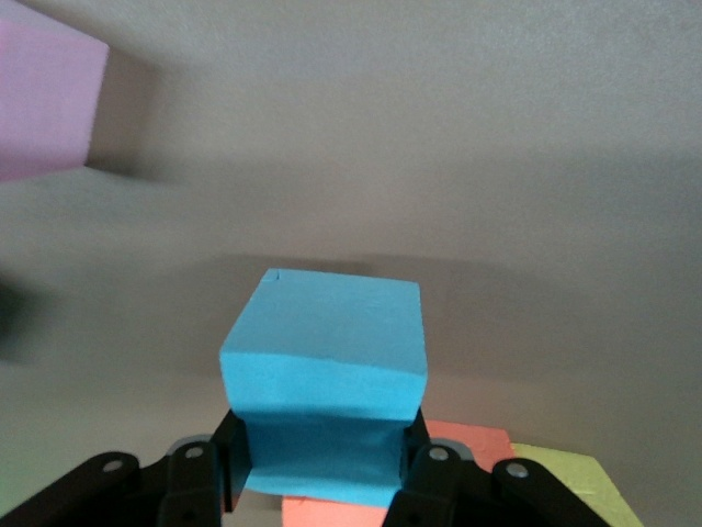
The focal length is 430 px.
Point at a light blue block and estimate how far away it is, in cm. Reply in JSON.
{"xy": [323, 357], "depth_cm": 12.4}
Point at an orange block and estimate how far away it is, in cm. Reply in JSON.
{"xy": [490, 445], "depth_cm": 25.0}
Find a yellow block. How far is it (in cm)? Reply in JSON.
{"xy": [581, 472], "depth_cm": 25.4}
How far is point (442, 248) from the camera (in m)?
0.222
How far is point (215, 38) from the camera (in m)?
0.189
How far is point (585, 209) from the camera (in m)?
0.212
